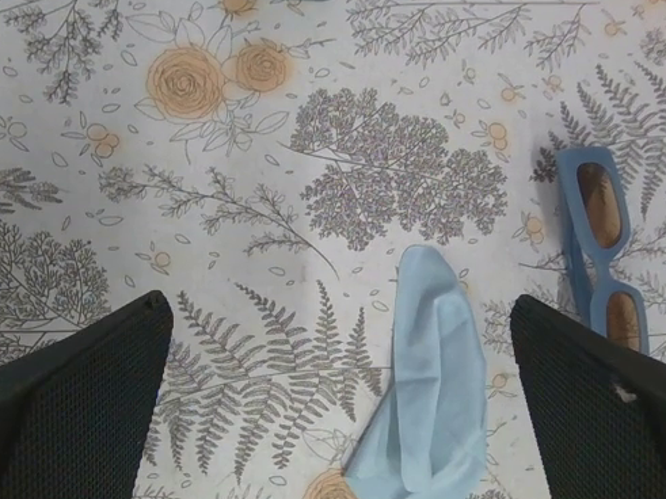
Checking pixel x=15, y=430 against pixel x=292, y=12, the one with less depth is pixel x=15, y=430.
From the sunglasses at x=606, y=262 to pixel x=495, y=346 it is 7.8 centimetres.
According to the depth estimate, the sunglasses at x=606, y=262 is 32.2 centimetres from the camera.
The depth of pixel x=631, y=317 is 33.0 centimetres.
